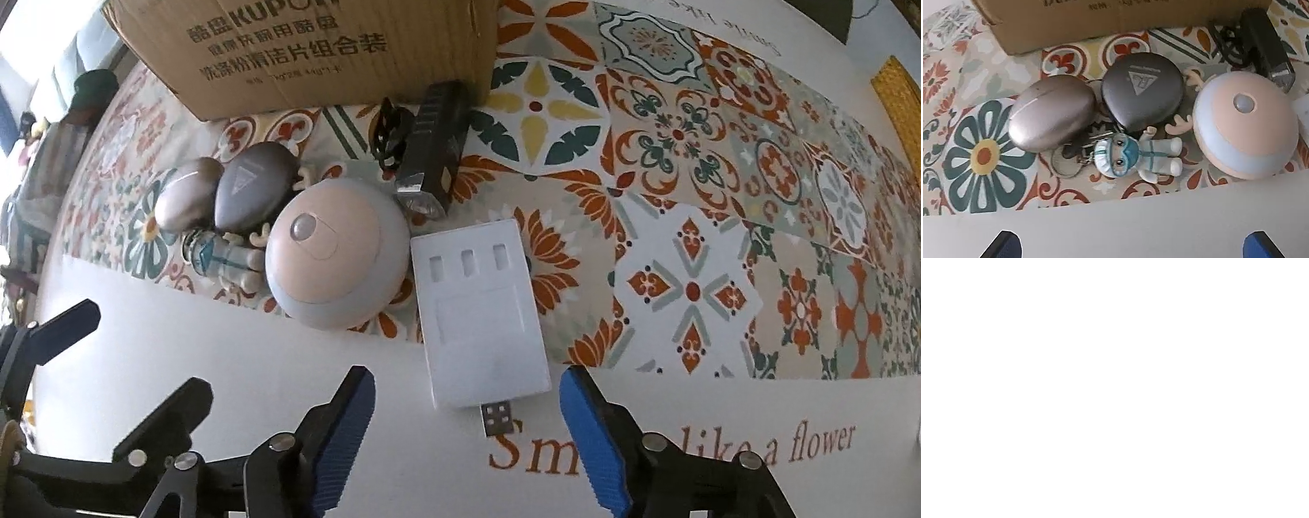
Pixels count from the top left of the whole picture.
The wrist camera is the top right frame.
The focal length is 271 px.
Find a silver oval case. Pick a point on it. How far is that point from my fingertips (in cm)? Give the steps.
Where the fingertips would meet: pixel (1131, 227), depth: about 13.1 cm
Silver oval case: pixel (1052, 118), depth: about 16.1 cm
Ahead = object depth - fingertip depth = 16.1 - 13.1 = 3.0 cm
Right of the fingertips: about -4.9 cm
Down from the fingertips: about -5.8 cm
Total distance = sqrt(ahead^2 + right^2 + down^2) = sqrt(3.0^2 + (-4.9)^2 + (-5.8)^2) = 8.2 cm
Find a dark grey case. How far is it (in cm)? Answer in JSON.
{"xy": [1142, 98], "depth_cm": 15.9}
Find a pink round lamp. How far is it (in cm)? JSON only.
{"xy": [1245, 126], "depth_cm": 14.0}
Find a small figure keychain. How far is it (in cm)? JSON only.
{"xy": [1135, 157], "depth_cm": 14.9}
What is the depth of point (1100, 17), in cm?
18.5
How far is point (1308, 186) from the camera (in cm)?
15.8
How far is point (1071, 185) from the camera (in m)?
0.172
